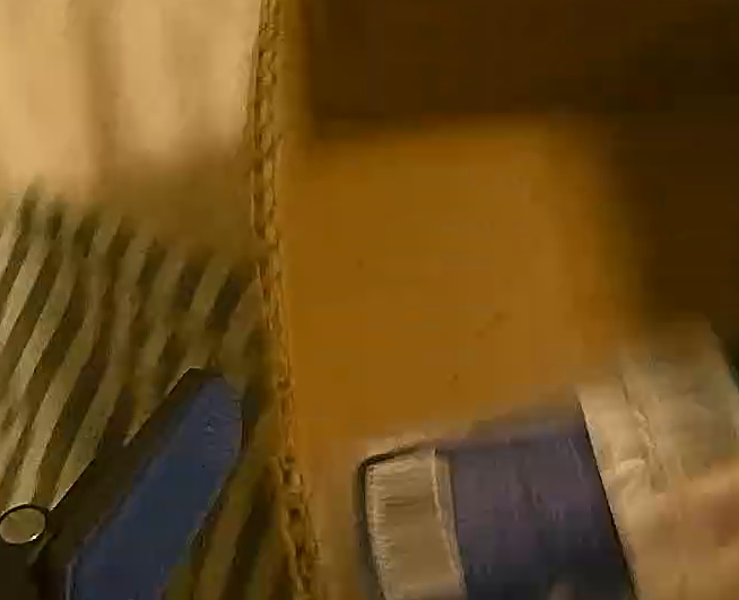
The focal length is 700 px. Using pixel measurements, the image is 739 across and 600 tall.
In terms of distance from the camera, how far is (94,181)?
0.30m

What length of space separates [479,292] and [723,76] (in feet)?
0.49

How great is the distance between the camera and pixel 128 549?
0.08 metres

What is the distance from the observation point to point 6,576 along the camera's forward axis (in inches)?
2.79

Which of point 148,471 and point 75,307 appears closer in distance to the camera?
point 148,471

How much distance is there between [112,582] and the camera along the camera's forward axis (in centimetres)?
8.0

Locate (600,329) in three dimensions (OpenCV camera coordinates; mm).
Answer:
(88, 13, 255)

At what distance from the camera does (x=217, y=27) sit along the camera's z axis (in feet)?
1.11

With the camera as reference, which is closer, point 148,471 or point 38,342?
point 148,471

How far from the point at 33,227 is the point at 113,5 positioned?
144 mm

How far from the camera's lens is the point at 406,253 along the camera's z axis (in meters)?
0.27

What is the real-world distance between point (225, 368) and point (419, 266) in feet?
0.28

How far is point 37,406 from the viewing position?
255mm

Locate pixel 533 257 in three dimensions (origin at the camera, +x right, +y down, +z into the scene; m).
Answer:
(0.065, -0.017, 0.269)

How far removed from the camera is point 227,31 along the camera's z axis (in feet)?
1.11

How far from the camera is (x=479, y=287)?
26.5cm

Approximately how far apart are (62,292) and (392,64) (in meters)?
0.17

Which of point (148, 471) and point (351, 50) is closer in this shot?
point (148, 471)

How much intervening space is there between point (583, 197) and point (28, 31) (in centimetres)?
31.9

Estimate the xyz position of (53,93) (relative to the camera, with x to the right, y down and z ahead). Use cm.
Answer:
(-17.1, -9.8, 32.7)
